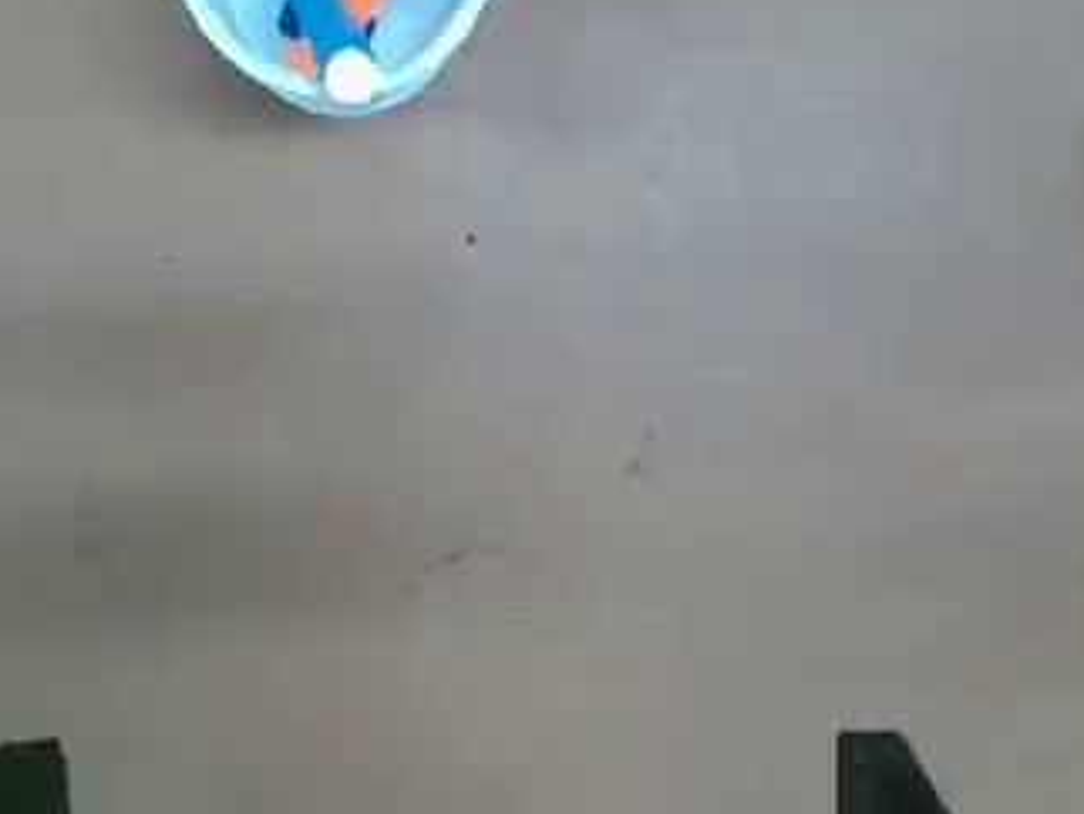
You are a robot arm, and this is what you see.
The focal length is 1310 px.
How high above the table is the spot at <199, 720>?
0.0 cm.
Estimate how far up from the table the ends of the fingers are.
31.0 cm.
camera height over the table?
46.3 cm.
